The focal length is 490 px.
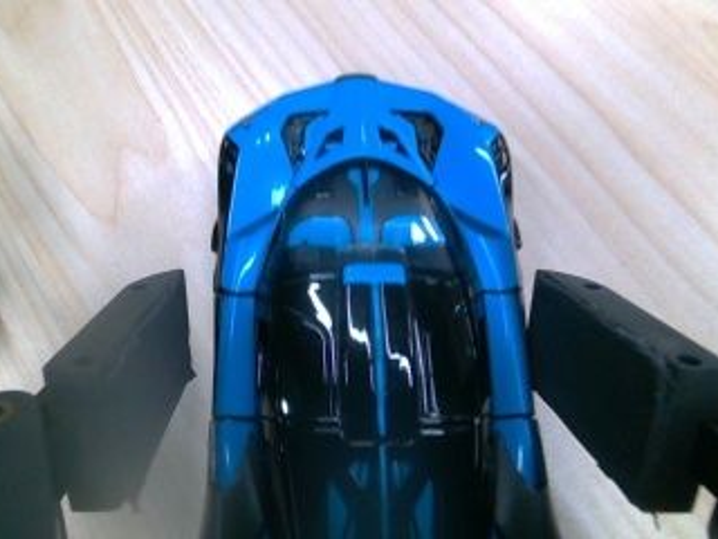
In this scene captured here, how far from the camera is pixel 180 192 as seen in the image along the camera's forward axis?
133mm

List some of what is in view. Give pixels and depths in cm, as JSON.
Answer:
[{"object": "blue toy car", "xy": [369, 304], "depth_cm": 7.8}]

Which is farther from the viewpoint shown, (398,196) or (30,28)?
(30,28)

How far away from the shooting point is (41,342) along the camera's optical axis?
0.117m

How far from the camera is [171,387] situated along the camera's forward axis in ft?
0.263

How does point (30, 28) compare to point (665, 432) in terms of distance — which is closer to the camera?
point (665, 432)

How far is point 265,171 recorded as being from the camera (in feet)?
0.277

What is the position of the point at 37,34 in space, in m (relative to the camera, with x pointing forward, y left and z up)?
(0.150, 0.105, 0.077)

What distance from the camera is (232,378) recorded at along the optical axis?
0.075 metres

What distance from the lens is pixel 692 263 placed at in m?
0.133

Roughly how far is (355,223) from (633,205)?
0.306ft

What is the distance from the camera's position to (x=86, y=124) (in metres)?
0.139

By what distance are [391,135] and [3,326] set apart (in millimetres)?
109

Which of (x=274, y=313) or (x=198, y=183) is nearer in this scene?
(x=274, y=313)

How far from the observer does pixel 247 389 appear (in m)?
0.075

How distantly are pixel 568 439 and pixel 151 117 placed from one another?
14.0 centimetres

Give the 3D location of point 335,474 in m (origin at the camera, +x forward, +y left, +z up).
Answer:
(0.073, 0.004, -0.031)
